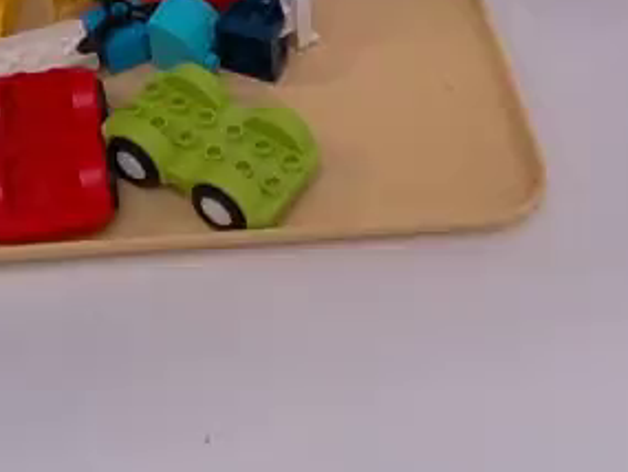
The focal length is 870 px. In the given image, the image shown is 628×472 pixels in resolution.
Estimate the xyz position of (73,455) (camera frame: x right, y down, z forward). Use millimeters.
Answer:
(-93, 85, 338)

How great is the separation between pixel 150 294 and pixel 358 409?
103mm

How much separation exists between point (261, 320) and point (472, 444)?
102 mm

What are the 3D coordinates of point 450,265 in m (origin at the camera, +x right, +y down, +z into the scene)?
(0.063, 0.013, 0.400)

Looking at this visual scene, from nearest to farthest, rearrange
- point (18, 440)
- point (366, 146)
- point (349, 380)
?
point (18, 440) → point (349, 380) → point (366, 146)

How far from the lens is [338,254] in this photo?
15.74 inches

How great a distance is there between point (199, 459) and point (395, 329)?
10.0 centimetres

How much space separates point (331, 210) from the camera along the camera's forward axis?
410 millimetres

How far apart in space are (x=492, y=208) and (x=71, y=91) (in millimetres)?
209

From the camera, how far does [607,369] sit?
1.228ft

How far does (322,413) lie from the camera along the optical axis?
0.35m

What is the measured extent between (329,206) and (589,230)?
12.6 cm

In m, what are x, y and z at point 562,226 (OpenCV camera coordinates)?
(0.120, -0.005, 0.417)

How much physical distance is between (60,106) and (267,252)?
119 mm

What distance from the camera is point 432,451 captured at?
0.35 metres

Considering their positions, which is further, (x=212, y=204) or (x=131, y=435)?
(x=212, y=204)

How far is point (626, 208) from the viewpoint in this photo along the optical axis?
0.43 metres

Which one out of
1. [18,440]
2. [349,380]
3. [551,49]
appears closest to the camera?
[18,440]

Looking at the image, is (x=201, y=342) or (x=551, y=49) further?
(x=551, y=49)

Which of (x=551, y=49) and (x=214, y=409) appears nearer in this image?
(x=214, y=409)

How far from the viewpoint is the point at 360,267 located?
396mm

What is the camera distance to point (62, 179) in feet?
1.24

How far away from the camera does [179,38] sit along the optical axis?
1.421 feet
